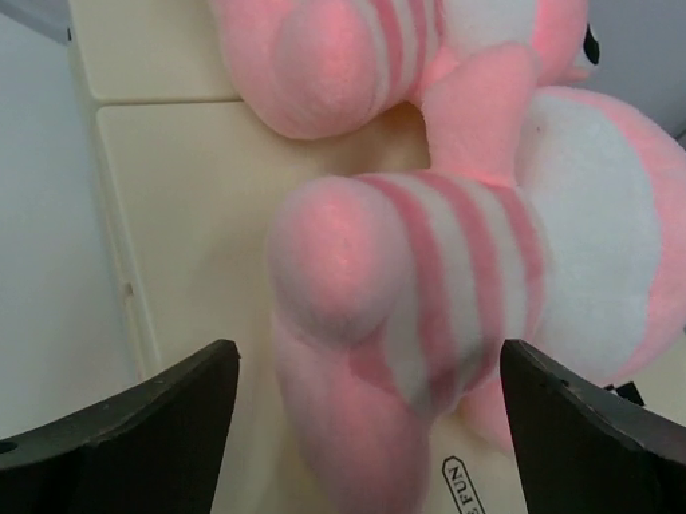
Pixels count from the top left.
Gripper needs to go left or right to reach the shelved pink toy at <489, 263>? Tell me briefly.
Right, that's it.
After going 4 centimeters forward, am I still short of the shelved pink toy at <489, 263>?
no
